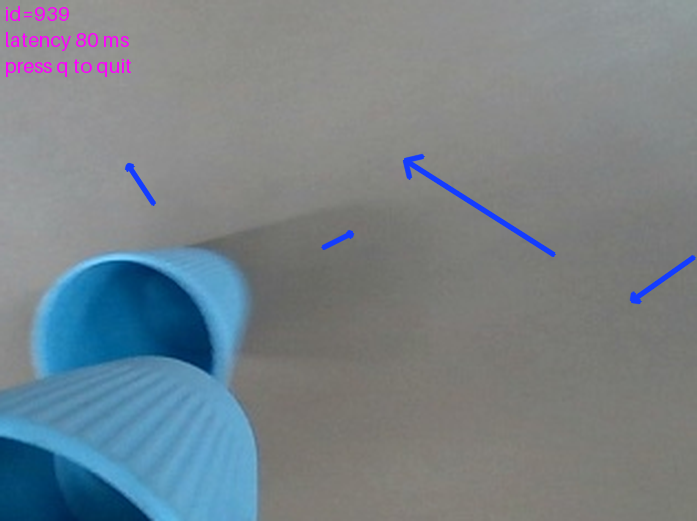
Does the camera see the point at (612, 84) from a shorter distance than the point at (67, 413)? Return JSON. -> {"answer": false}
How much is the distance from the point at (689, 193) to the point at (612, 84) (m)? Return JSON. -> {"answer_m": 0.065}
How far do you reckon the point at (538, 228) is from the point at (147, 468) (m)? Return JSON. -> {"answer_m": 0.329}
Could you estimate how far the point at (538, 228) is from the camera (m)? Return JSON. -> {"answer_m": 0.433}
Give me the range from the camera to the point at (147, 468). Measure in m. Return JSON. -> {"answer_m": 0.133}
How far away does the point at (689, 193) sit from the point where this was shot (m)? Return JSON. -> {"answer_m": 0.423}
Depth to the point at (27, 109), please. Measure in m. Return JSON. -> {"answer_m": 0.445}
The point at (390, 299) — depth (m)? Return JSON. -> {"answer_m": 0.446}
